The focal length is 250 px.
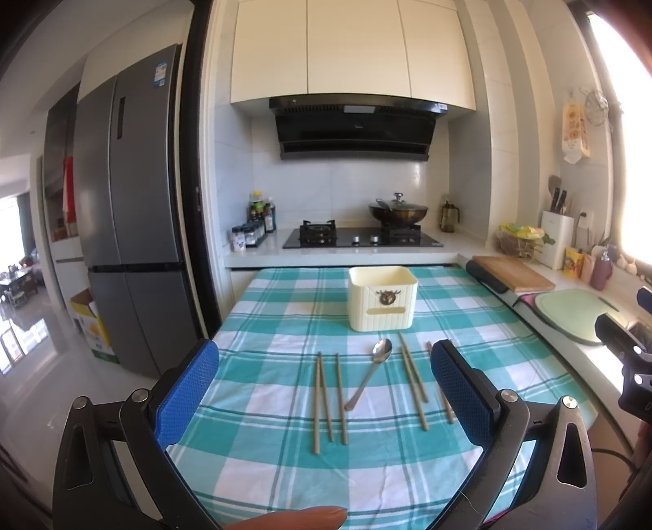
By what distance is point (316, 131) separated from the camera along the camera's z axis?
3.999 ft

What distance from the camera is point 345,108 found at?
1069mm

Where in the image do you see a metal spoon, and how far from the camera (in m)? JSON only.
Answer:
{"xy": [368, 377], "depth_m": 0.453}

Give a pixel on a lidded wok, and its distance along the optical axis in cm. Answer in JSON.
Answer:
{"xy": [397, 212], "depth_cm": 113.4}

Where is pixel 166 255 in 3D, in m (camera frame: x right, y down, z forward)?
(-0.709, -0.067, 0.971)

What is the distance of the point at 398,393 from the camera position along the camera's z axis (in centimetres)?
40.6

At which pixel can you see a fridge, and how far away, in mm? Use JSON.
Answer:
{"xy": [130, 204], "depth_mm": 892}

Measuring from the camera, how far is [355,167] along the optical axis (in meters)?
1.445

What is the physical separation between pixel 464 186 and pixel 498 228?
35.3 cm

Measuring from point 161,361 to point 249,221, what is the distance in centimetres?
100.1

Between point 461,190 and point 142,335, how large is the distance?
2.061 m

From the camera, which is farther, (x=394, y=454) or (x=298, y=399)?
(x=298, y=399)

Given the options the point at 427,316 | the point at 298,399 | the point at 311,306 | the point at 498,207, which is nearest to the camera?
the point at 298,399

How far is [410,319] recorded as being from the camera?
0.595 m

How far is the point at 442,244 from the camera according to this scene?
3.789ft

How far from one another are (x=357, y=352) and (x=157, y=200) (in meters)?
0.991

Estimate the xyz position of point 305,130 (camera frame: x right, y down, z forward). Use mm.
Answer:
(-100, -753, 1209)

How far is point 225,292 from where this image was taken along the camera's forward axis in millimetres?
1047

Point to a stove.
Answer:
[358,237]

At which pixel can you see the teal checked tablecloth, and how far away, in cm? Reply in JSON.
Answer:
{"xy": [276, 310], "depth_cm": 71.9}

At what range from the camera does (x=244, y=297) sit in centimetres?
80.1

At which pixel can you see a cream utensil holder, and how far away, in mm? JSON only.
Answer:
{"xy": [382, 298], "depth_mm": 571}

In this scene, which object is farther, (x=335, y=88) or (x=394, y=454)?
(x=335, y=88)
